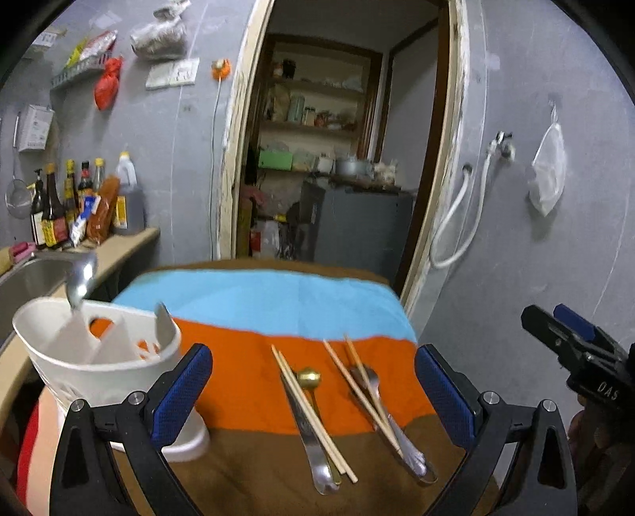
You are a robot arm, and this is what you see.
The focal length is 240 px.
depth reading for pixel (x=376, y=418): 223 mm
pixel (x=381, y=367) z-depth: 311 mm
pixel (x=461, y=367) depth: 738 mm
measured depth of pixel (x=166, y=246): 705 mm
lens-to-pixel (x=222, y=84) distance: 507 mm
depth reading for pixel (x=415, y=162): 1166 mm
